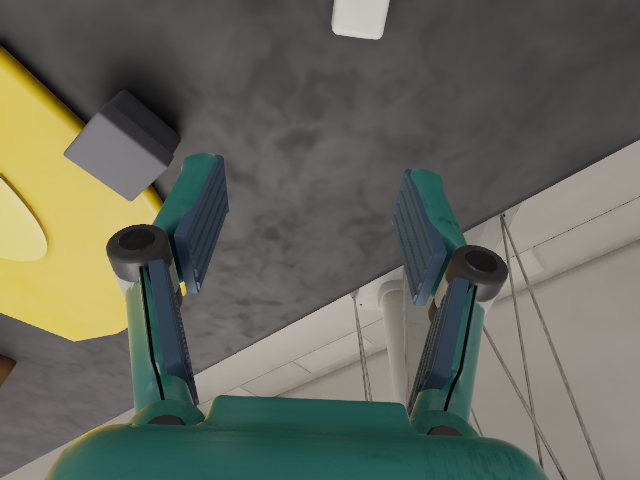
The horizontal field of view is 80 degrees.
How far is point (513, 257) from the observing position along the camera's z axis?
136.5 cm

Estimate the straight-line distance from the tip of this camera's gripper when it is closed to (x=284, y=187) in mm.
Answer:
151

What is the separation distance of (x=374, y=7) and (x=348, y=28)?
0.59 inches

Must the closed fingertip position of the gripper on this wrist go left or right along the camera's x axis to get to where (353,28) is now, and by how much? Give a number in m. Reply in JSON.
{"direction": "right", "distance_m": 0.019}

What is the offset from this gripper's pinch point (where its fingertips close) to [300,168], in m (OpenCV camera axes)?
(-0.011, -0.039, 0.136)

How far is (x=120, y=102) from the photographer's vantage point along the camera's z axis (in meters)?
0.22

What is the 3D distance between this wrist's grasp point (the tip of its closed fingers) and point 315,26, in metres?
0.13

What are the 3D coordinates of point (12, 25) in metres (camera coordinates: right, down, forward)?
(-0.171, -0.119, 0.212)

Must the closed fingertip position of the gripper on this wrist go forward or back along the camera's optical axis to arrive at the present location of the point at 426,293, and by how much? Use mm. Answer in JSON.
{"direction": "back", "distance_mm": 20}

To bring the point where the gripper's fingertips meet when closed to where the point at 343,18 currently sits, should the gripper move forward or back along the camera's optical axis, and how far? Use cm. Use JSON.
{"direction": "forward", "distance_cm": 5.1}

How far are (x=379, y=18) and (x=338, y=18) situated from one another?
0.02 metres

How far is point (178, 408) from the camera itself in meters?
0.07

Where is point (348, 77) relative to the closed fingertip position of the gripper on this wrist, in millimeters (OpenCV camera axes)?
(20, -86, 95)

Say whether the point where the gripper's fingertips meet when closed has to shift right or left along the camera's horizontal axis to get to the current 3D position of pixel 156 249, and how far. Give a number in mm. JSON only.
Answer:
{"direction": "left", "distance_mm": 38}

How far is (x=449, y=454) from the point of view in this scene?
5.3cm

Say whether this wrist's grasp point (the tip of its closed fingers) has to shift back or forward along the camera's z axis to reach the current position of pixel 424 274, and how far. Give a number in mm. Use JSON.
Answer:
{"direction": "back", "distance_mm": 24}

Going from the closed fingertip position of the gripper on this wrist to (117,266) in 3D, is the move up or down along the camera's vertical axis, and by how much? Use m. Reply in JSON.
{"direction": "down", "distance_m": 0.019}

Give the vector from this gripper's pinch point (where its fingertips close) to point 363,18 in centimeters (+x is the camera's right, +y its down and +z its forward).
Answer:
(2.4, -9.6, 5.1)

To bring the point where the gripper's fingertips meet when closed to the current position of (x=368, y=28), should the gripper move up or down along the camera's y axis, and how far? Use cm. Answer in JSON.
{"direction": "up", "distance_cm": 9.3}
